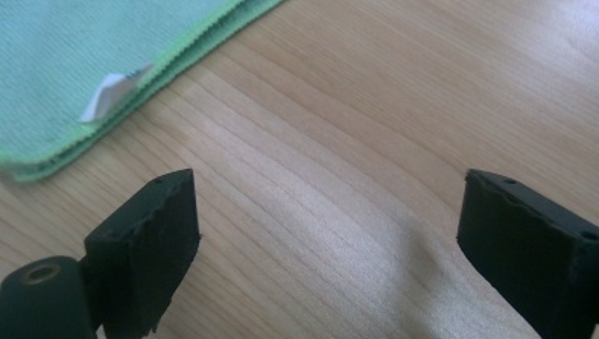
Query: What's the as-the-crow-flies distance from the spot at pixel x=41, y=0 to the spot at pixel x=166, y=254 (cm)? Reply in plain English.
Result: The spot at pixel x=41, y=0 and the spot at pixel x=166, y=254 sit about 15cm from each other.
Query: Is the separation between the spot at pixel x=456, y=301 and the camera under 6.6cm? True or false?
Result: false
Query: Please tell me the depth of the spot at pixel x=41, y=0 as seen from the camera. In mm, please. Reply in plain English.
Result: The estimated depth of the spot at pixel x=41, y=0 from the camera is 151mm.
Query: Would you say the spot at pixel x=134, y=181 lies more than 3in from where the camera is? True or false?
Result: true
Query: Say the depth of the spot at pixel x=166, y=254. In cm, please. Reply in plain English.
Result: From the lens, the spot at pixel x=166, y=254 is about 7cm away.
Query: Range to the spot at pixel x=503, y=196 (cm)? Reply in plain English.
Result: The spot at pixel x=503, y=196 lies at roughly 8cm from the camera.
